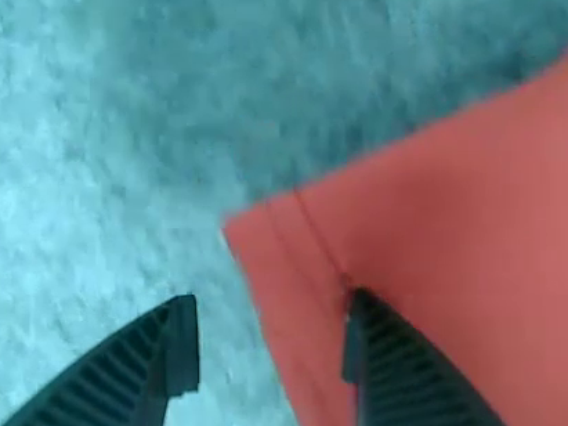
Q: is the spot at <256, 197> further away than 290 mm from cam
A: No
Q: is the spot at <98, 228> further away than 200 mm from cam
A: No
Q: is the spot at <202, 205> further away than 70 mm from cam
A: Yes
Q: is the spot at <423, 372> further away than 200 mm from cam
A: No
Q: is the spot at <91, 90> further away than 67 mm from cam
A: Yes
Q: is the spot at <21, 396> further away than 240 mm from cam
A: No
